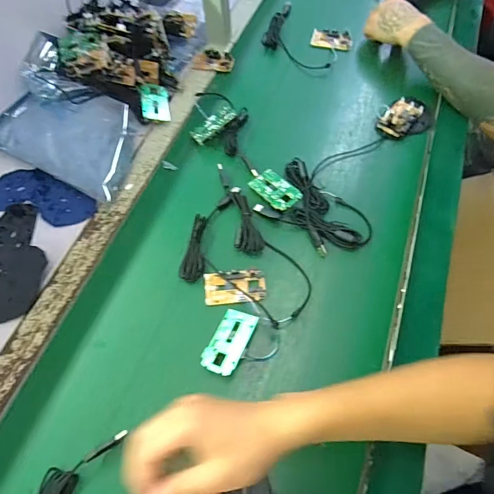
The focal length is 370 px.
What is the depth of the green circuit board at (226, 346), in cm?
43.5
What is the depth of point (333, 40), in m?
0.73
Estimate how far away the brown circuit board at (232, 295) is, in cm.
48.0
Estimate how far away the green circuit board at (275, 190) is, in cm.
54.6
